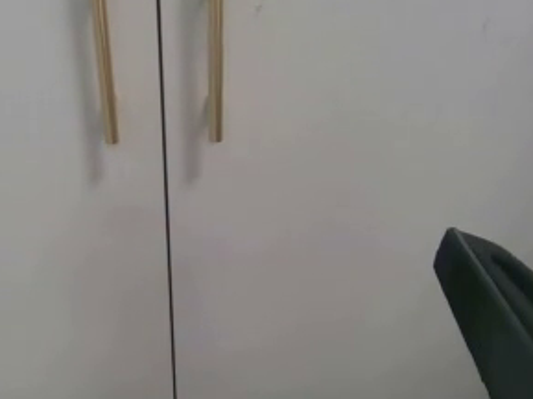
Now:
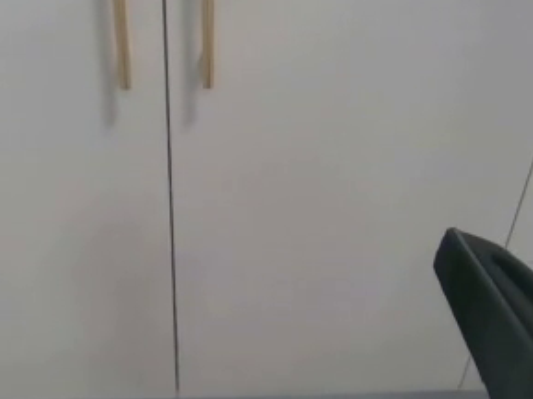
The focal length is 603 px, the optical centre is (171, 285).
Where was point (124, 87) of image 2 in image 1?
[111, 141]
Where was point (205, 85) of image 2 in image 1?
[213, 139]
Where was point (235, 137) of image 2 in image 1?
[247, 196]
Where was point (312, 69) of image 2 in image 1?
[345, 115]
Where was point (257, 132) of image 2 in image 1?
[275, 189]
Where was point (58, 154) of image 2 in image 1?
[31, 215]
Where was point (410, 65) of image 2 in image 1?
[466, 111]
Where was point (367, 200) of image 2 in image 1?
[406, 267]
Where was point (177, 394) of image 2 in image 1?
out of view
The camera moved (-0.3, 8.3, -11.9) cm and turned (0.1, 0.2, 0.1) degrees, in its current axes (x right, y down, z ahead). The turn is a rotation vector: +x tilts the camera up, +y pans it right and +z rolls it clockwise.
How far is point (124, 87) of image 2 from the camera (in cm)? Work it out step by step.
In image 1: (111, 141)
Lens distortion: small
Without the rotation = (111, 141) rotated by (-0.1, -0.2, -0.1) degrees = (109, 142)
Parallax in y = 142 - 87 = 55 px
Pixels from centre = 142 - 285 = -143 px
Depth = (focal length * move down - pixels from centre * move ahead) / parallax = (603 * 8.3 - (-143) * (-11.9)) / 55 = (5004.9 - 1701.7) / 55 = 3303.2 / 55 = 60.1 cm
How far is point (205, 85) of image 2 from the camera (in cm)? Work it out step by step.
In image 1: (213, 139)
Lens distortion: small
Without the rotation = (213, 139) rotated by (-0.1, -0.2, -0.1) degrees = (211, 140)
Parallax in y = 140 - 85 = 55 px
Pixels from centre = 140 - 285 = -145 px
Depth = (focal length * move down - pixels from centre * move ahead) / parallax = (603 * 8.3 - (-145) * (-11.9)) / 55 = (5004.9 - 1725.5) / 55 = 3279.4 / 55 = 59.6 cm
